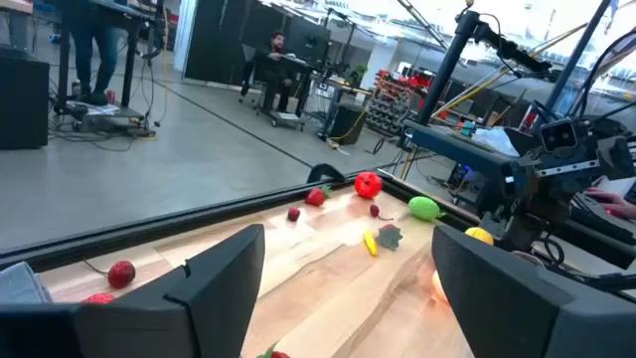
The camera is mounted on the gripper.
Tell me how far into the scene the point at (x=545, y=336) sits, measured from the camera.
61 millimeters.
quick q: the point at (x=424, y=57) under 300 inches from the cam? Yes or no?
Yes.
